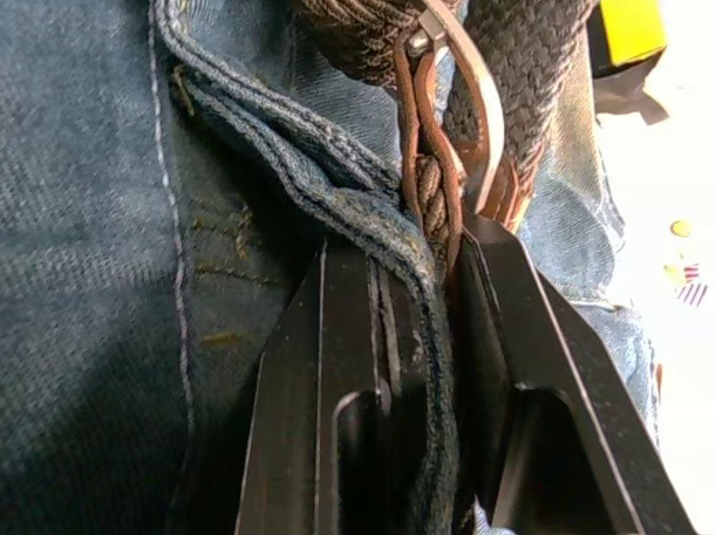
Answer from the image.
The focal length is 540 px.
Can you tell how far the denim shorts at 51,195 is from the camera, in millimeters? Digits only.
69
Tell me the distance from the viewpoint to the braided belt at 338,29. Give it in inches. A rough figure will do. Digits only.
4
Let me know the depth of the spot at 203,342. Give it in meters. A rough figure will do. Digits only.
0.08
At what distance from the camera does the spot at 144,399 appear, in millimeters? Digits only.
74
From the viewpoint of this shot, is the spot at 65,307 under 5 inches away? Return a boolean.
True
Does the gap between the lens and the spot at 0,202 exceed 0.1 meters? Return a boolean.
False
